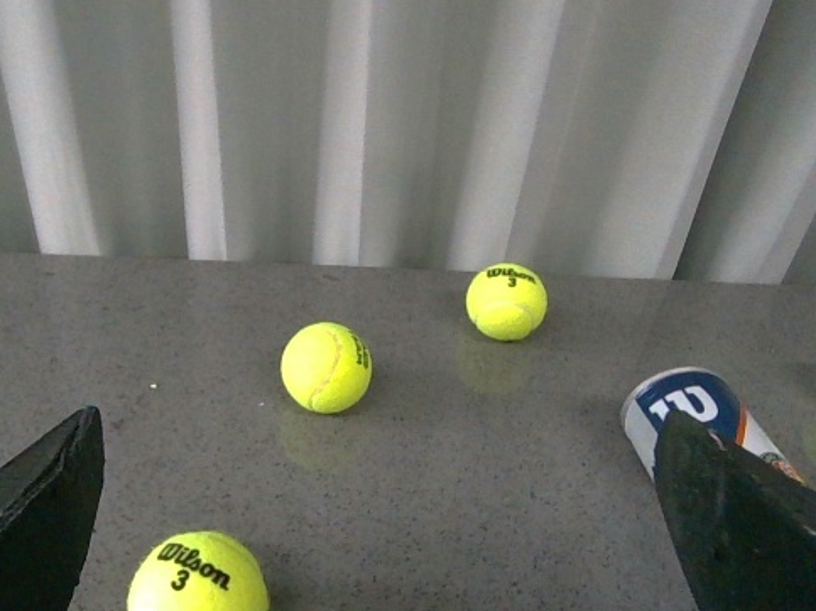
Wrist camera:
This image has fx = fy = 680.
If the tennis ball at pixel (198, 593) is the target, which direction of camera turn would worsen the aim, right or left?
Right.
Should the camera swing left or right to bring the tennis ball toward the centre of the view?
Left.
